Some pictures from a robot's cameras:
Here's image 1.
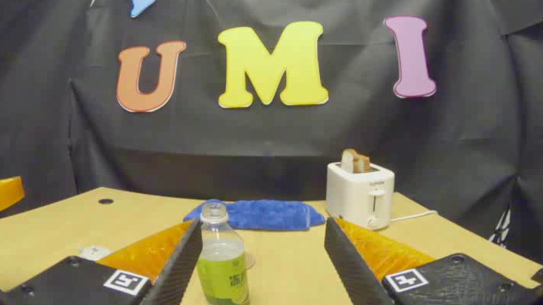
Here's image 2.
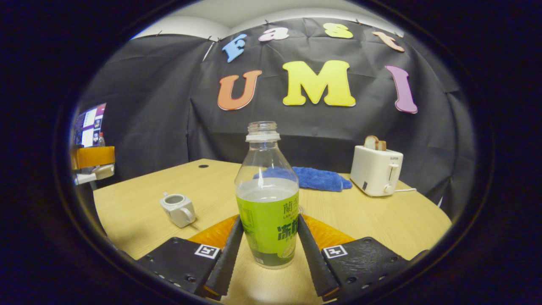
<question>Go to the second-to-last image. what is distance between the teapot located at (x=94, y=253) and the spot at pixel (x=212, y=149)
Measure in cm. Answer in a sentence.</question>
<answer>The distance separating the teapot located at (x=94, y=253) and the spot at pixel (x=212, y=149) is roughly 54.1 centimeters.</answer>
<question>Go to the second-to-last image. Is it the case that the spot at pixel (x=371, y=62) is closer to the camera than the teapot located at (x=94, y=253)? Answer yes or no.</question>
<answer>no</answer>
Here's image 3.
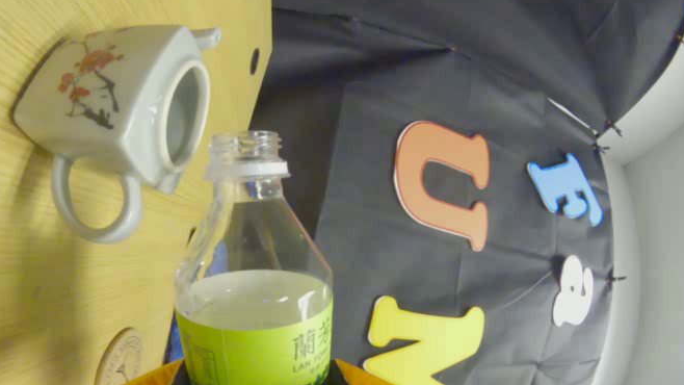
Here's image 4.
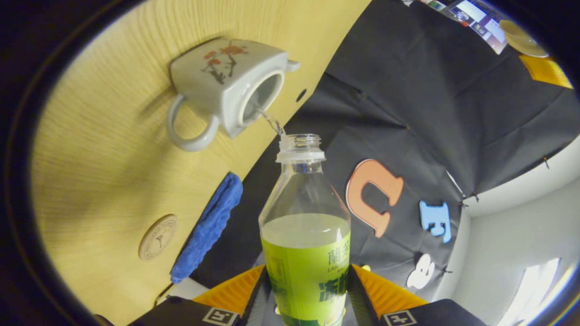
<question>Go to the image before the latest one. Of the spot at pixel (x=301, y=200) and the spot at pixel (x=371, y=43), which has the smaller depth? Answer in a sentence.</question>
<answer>Depth-wise, of the spot at pixel (x=301, y=200) and the spot at pixel (x=371, y=43), the nearer is the spot at pixel (x=301, y=200).</answer>
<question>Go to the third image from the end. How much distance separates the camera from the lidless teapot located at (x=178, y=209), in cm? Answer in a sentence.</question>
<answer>The camera's distance to the lidless teapot located at (x=178, y=209) comes out to 18.8 centimeters.</answer>
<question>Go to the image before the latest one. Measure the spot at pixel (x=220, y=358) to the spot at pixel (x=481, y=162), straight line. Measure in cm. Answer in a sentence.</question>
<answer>Going straight from the spot at pixel (x=220, y=358) to the spot at pixel (x=481, y=162) covers 88.1 centimeters.</answer>
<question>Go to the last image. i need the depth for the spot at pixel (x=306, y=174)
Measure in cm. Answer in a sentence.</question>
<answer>The spot at pixel (x=306, y=174) appears at a camera distance of 11.5 centimeters.</answer>
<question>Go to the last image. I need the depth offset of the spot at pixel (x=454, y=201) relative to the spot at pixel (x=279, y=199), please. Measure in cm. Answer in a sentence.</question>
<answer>Behind the spot at pixel (x=279, y=199), at a greater camera distance, sits the spot at pixel (x=454, y=201), by 83.2 centimeters.</answer>
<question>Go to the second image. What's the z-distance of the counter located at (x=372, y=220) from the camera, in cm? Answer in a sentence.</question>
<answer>The camera sees the counter located at (x=372, y=220) at a depth of 21.9 centimeters.</answer>
